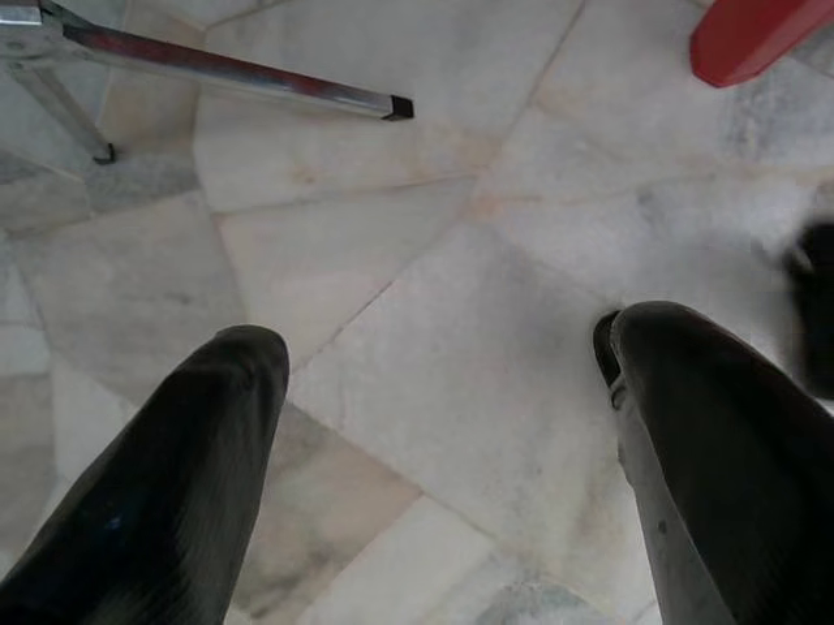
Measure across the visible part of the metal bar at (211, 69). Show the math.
Physical span ≈ 34.8 cm
Opposite edges: (65, 36), (412, 116)
Span in the image = √((412 - 65)² + (116 - 36)²) = 356 px
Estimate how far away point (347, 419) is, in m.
0.676
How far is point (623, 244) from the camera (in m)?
0.607
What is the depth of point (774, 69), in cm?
57.1
